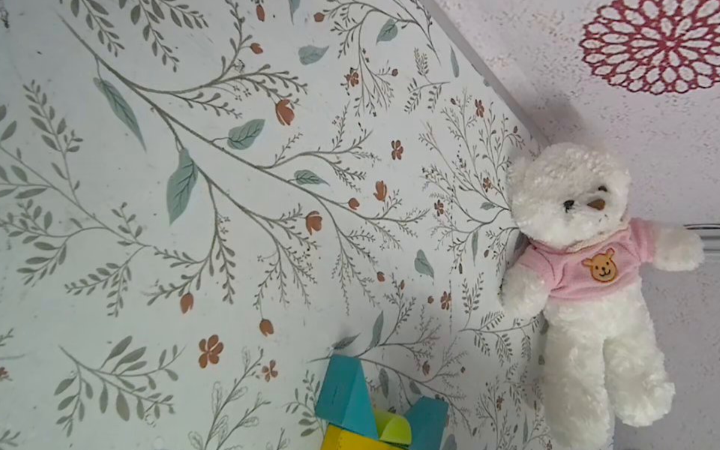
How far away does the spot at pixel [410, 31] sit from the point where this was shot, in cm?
44.8 centimeters
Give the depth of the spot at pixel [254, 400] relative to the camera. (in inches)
13.0 inches
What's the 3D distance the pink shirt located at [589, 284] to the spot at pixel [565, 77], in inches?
9.0 inches
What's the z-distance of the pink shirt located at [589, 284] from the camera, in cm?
53.3 centimeters
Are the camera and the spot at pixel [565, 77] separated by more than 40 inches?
No
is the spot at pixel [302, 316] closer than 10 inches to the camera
No
